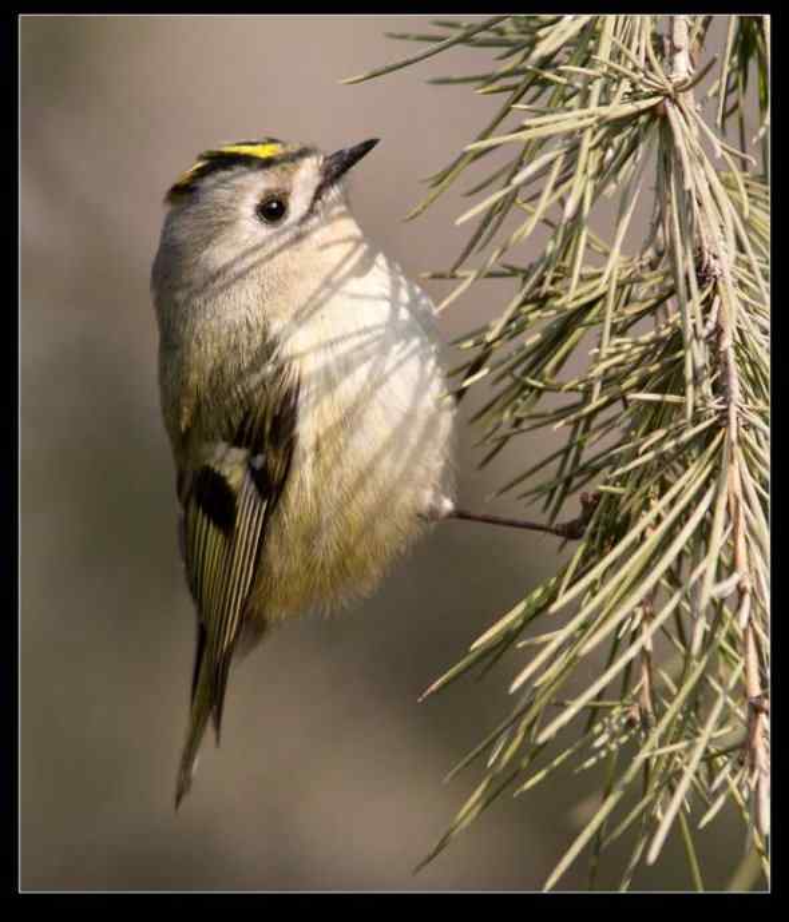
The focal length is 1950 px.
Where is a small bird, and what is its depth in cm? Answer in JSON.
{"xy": [290, 400], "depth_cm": 24.7}
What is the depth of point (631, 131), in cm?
18.7
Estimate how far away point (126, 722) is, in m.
0.370
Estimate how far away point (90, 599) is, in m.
0.362
